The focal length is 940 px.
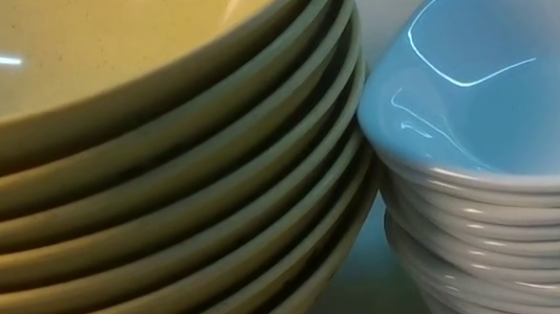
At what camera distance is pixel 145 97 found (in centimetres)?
25.4

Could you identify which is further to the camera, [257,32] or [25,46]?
[25,46]

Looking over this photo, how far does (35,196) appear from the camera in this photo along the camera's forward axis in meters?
0.261

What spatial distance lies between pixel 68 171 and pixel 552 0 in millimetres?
220

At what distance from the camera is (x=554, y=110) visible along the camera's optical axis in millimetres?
363

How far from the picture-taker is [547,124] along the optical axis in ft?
1.177

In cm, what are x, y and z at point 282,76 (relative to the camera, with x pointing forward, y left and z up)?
(29.0, -0.1, 2.5)

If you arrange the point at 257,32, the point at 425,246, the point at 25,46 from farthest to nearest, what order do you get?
the point at 25,46, the point at 425,246, the point at 257,32

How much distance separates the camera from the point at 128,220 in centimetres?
27.6

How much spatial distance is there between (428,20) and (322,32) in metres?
0.092

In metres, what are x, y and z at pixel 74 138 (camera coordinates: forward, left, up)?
(0.254, 0.055, 0.005)

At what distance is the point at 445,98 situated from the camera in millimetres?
361

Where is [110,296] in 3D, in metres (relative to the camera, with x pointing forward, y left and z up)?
(0.290, 0.052, -0.043)

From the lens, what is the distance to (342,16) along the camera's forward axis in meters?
0.307

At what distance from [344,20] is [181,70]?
0.073 metres

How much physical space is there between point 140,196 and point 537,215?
0.403ft

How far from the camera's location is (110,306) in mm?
293

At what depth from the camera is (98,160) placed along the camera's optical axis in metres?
0.258

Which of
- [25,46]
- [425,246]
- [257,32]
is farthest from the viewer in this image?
[25,46]

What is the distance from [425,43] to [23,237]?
18.1cm

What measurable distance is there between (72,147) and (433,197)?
127 mm

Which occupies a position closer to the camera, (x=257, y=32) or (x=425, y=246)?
(x=257, y=32)
